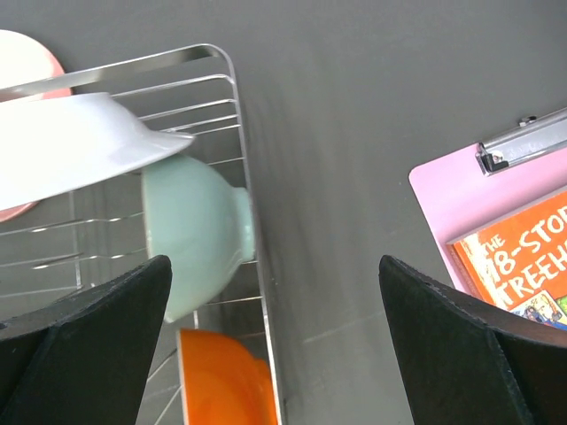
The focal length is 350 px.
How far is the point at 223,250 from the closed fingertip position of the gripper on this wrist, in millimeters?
79

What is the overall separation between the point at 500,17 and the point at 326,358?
1.113 ft

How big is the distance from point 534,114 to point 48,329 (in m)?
0.362

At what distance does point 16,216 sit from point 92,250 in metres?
0.096

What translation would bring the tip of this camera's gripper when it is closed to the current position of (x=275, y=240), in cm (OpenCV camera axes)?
(-0.4, 0.3, 16.9)

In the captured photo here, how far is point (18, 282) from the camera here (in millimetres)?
354

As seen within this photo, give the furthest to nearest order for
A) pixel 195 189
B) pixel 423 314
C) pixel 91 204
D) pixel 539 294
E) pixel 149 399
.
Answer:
1. pixel 91 204
2. pixel 149 399
3. pixel 539 294
4. pixel 195 189
5. pixel 423 314

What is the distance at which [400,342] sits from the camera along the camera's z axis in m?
0.125

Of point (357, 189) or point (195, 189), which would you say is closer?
point (195, 189)

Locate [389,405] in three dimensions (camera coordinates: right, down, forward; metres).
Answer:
(0.090, 0.161, 0.290)

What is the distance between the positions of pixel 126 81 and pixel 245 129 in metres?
0.143

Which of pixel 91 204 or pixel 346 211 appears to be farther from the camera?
pixel 91 204

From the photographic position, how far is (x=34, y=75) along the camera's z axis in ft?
1.198

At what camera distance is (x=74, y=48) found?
370 mm

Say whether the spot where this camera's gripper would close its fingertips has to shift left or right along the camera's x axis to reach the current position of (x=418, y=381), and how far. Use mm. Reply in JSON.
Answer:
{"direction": "right", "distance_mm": 46}

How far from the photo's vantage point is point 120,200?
345 mm

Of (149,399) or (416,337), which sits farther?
(149,399)

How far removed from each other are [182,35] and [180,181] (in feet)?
0.721

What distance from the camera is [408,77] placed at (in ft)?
1.027

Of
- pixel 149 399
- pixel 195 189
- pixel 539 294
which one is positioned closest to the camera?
pixel 195 189

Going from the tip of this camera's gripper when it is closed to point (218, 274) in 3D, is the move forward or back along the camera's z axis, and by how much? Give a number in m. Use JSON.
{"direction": "forward", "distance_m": 0.072}

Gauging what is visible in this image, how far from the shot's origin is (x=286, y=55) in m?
0.333

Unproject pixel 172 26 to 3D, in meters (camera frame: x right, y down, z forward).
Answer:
(-0.115, -0.196, 0.355)

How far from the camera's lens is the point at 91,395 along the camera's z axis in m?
0.086

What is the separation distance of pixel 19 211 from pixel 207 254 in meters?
0.268

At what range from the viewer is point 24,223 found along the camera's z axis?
14.14 inches

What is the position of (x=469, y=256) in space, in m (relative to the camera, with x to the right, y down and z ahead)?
(0.145, 0.032, 0.268)
